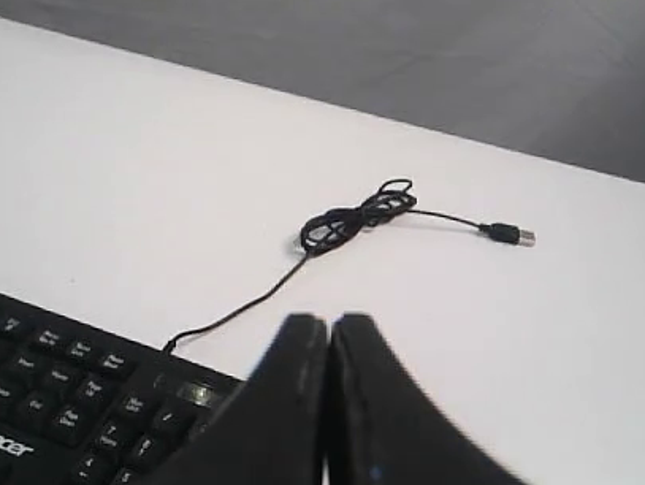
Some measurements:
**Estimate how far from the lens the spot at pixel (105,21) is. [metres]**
It's about 1.141 metres away.

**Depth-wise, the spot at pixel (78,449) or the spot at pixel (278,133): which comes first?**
It looks like the spot at pixel (78,449) is nearer.

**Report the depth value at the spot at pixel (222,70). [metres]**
It's 1.127 metres away.

